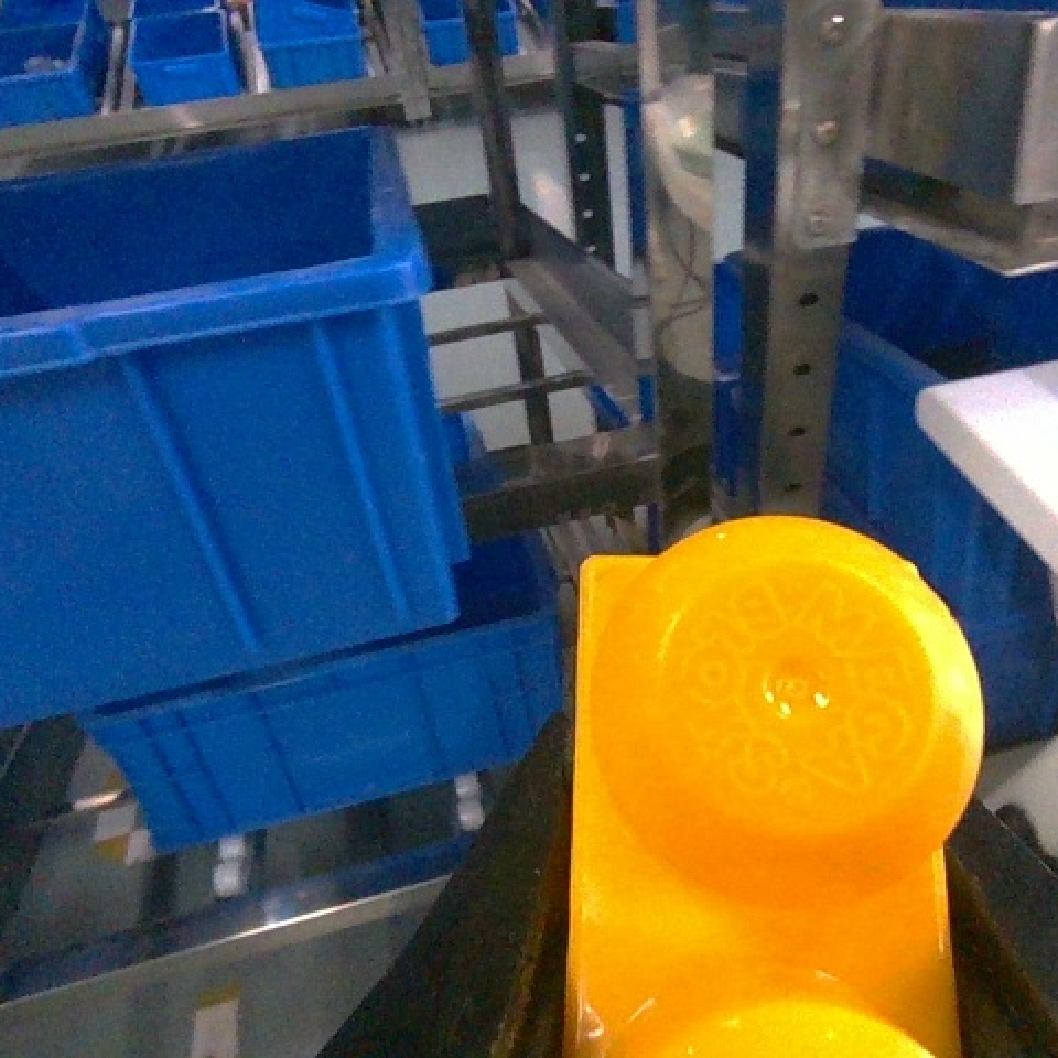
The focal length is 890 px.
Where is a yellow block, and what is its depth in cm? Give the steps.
Position in the image: (761, 796)
Opposite edges: (574, 783), (970, 796)
Size in pixels = √((970 − 574)² + (796 − 783)²) = 396 px
Real size ≈ 3.1 cm
Distance from the camera = focal length × real size ÷ size in pixels = 890 × 3.1 ÷ 396 = 7.0 cm
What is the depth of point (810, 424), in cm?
61.8
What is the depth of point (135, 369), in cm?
30.9
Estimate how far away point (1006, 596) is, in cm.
62.5
